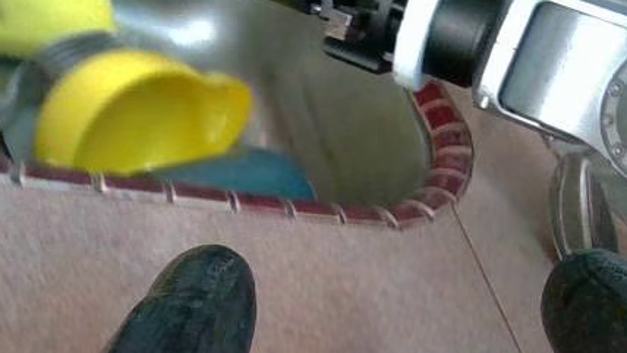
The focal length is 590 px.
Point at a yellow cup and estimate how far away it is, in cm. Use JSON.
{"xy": [131, 112], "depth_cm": 29.3}
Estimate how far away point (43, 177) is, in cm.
14.9
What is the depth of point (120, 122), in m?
0.291
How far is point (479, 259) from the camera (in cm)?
22.1
